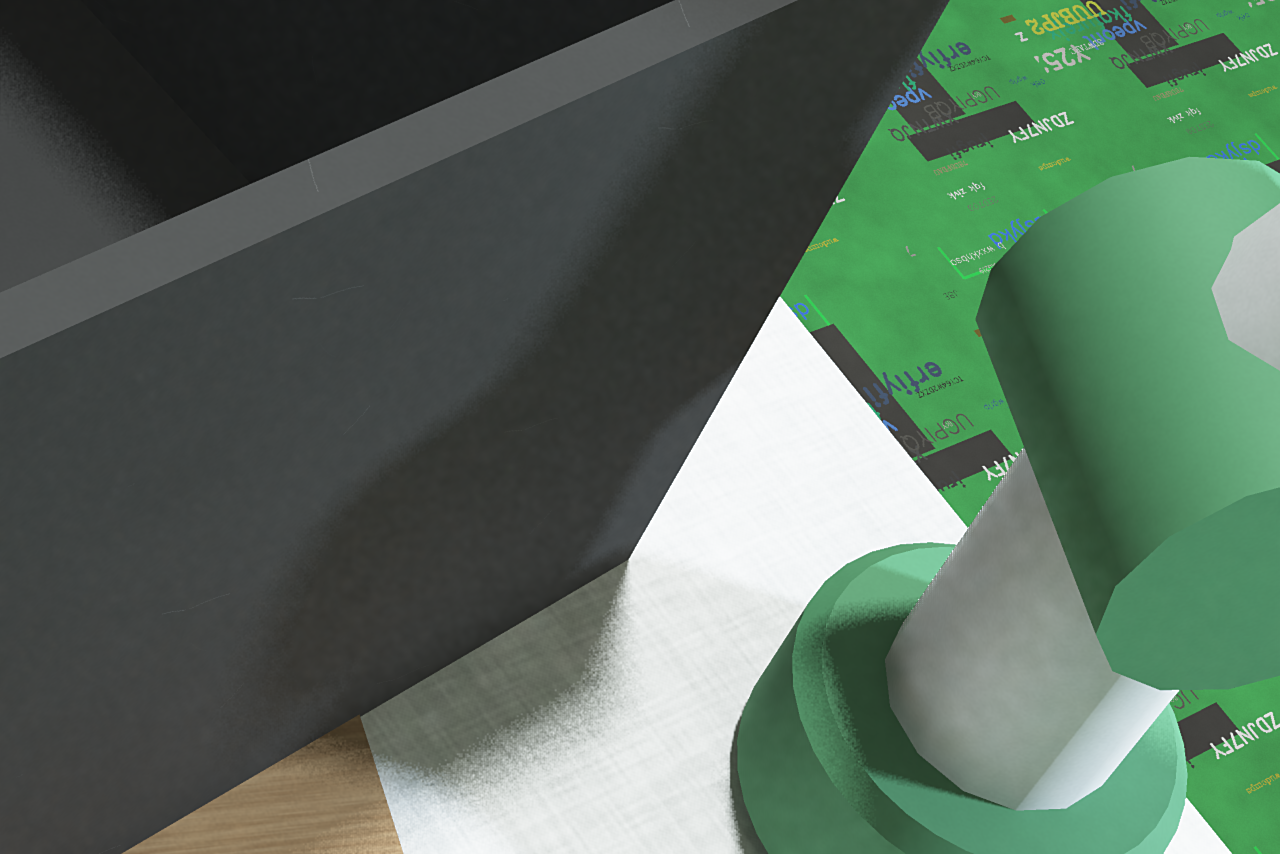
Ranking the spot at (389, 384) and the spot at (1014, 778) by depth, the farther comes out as the spot at (1014, 778).
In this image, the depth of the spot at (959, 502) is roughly 196 centimetres.
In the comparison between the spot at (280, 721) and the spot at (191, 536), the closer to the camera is the spot at (191, 536).
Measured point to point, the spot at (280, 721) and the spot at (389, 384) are 10 centimetres apart.
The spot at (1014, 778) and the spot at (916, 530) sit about 10 centimetres from each other.
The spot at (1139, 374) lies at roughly 52 centimetres from the camera.
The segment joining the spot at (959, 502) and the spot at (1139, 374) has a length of 145 centimetres.
